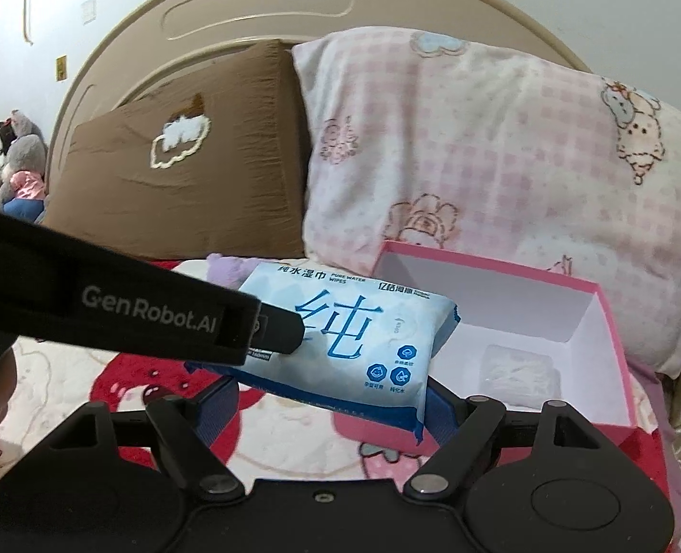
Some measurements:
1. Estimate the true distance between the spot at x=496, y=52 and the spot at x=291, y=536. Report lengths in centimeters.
52.2 cm
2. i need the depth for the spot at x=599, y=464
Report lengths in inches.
2.0 in
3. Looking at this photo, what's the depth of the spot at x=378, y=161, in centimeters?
46.3 cm
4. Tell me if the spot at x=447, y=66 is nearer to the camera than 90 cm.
Yes
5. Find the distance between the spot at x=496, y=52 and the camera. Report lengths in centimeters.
37.4 cm
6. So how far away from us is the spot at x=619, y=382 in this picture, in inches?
10.0 in
